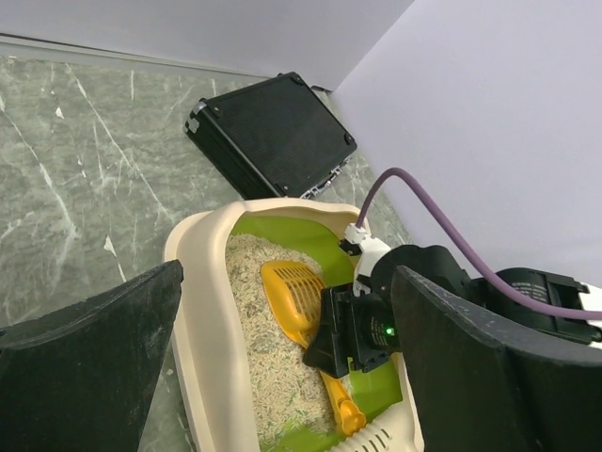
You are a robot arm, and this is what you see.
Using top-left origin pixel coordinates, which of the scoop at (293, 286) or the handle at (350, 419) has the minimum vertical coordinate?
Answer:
The scoop
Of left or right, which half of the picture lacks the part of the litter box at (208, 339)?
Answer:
Right
